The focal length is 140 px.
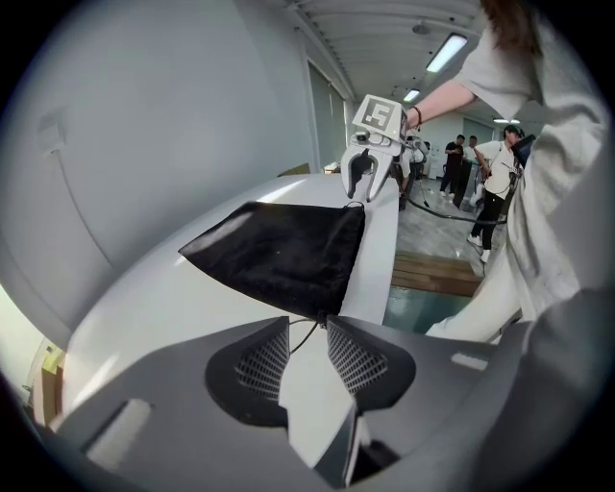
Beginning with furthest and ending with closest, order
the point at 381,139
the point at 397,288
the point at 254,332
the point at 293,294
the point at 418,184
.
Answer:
the point at 418,184 > the point at 397,288 > the point at 381,139 > the point at 293,294 > the point at 254,332

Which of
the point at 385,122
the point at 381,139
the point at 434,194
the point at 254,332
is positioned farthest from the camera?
the point at 434,194

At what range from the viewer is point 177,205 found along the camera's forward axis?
456mm

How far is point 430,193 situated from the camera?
278.9 cm

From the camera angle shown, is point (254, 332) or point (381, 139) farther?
point (381, 139)

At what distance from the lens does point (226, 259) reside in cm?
22.6

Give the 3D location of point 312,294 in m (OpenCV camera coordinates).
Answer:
(0.006, 0.057, 0.156)

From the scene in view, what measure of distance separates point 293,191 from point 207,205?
1.405ft

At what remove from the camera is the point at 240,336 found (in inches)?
2.78

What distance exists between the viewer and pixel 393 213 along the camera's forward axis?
0.282 meters

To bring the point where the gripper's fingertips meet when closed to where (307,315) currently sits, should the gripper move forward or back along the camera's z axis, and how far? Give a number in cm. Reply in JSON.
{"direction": "forward", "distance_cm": 3.1}

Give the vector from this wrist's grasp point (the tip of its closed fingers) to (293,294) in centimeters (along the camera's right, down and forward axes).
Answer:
(-2.4, 0.5, 5.0)

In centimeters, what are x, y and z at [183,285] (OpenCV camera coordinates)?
(-21.2, 7.3, 19.6)

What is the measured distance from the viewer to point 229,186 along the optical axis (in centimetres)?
67.5

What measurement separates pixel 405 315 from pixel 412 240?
1225 mm

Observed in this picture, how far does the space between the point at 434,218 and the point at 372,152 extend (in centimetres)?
270.1

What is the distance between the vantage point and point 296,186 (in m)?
0.537

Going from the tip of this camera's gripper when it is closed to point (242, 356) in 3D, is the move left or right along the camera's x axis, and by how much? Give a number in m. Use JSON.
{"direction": "left", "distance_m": 0.040}

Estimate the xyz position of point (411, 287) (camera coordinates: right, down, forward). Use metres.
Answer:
(0.848, 0.362, 0.994)

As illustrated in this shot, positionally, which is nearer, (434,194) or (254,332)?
(254,332)

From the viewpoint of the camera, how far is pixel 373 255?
19.8 cm

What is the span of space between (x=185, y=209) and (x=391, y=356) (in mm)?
732

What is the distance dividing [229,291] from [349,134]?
539.0 centimetres

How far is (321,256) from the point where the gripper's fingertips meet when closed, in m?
0.100

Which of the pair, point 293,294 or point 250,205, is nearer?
point 293,294

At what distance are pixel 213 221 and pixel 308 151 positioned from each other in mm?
1481

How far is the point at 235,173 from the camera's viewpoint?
0.696m
